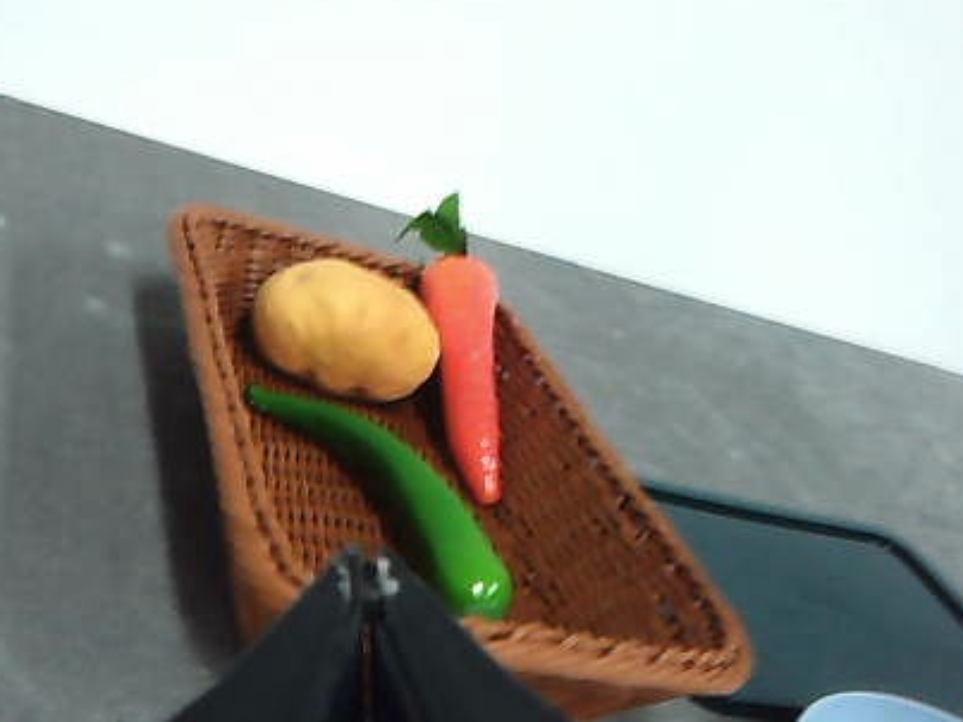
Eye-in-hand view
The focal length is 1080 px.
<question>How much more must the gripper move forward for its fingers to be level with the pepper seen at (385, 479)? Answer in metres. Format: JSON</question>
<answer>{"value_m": 0.286}</answer>
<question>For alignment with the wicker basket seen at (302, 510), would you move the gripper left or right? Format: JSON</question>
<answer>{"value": "left"}</answer>
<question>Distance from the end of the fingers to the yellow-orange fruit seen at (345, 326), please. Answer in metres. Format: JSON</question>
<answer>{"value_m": 0.367}</answer>
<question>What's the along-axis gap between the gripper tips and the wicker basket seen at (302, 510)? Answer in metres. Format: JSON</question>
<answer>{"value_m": 0.274}</answer>
